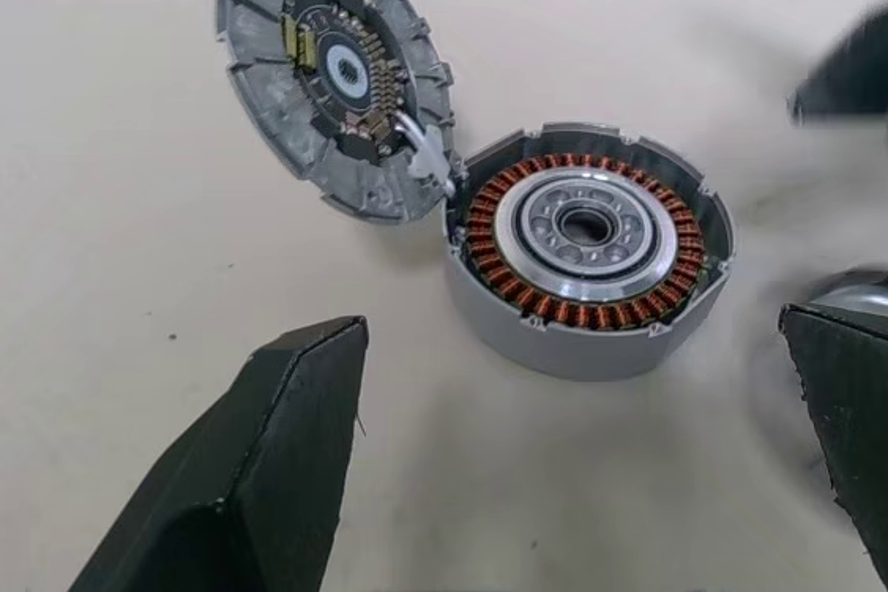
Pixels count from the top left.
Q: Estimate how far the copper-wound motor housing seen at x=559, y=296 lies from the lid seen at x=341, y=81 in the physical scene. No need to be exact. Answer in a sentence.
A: The distance from the lid seen at x=341, y=81 to the copper-wound motor housing seen at x=559, y=296 is 9 centimetres.
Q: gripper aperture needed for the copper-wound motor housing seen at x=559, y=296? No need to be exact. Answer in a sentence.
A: The span of the copper-wound motor housing seen at x=559, y=296 from edge to edge is 9 centimetres.
